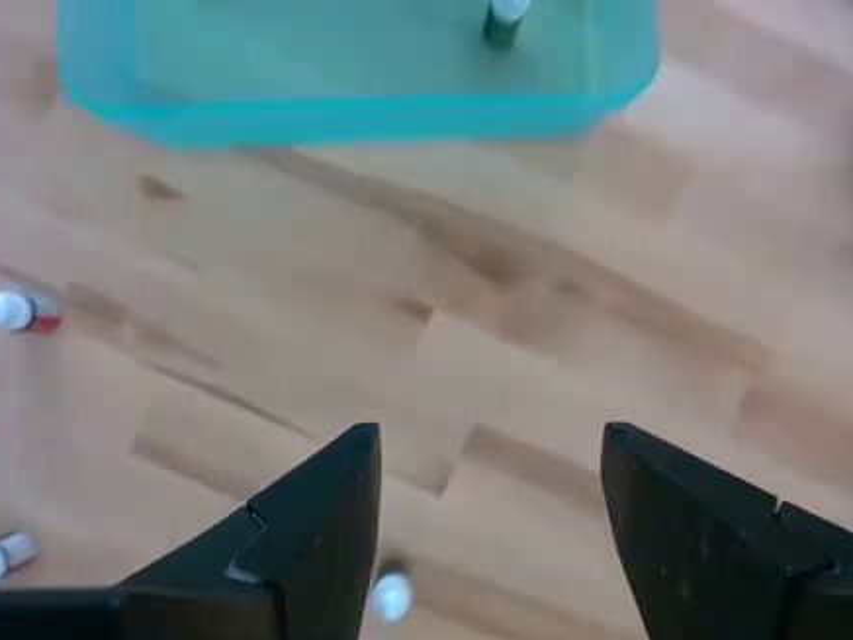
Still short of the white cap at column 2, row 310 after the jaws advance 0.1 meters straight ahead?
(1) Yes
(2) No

1

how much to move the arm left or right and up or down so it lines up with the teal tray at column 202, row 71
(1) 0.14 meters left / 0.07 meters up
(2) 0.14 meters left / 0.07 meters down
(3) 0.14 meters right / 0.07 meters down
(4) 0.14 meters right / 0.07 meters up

1

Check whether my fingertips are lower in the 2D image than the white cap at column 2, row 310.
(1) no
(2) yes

2

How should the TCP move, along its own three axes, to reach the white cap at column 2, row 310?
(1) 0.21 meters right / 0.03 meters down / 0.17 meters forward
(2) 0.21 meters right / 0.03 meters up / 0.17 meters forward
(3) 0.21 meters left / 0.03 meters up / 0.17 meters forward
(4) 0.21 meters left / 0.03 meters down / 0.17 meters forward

4

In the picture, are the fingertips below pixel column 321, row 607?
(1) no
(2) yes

1

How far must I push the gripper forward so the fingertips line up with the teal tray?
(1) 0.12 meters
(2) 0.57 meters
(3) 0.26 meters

3

